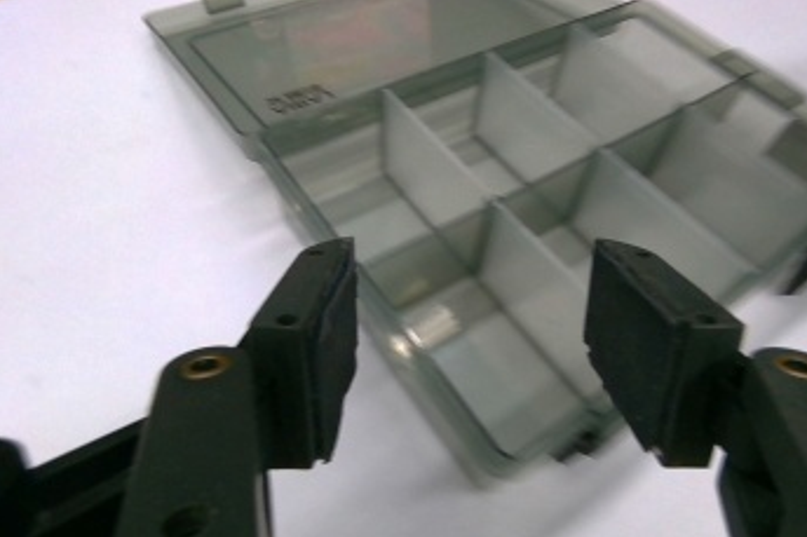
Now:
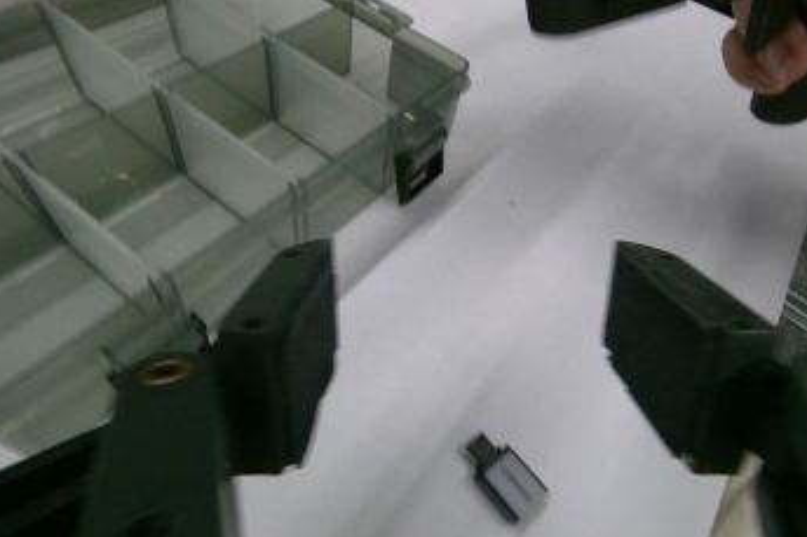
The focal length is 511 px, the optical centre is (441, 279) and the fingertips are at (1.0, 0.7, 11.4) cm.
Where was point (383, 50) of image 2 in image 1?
[772, 124]
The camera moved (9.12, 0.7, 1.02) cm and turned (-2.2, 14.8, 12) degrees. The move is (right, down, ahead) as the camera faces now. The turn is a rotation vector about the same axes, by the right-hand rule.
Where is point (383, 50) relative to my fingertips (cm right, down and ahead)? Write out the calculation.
In image 1: (772, 124)
Lens distortion: small
Corrected for the turn = (772, 124) rotated by (2.2, -14.8, -12) degrees = (577, 74)
Shift in x = 577 − 383 = 194 px
Pixels from centre = 577 − 441 = 136 px
Depth = (focal length × move right − pixels from centre × move ahead) / shift = (511 × 9.12 − 136 × 1.02) / 194 = (4660.32 − 138.72) / 194 = 4521.6 / 194 = 23.3 cm
Right of the camera = (x − centre x) × depth / focal length = (383 − 441) × 23.3 / 511 = -2.6 cm
Down from the camera = (y − centre y) × depth / focal length = (50 − 279) × 23.3 / 511 = -10.4 cm
Offset = (right, down, depth) − fingertips = (-2.6, -10.4, 23.3) − (1.0, 0.7, 11.4) = (-3.6, -11.1, 11.9) cm
Between the fingers? no
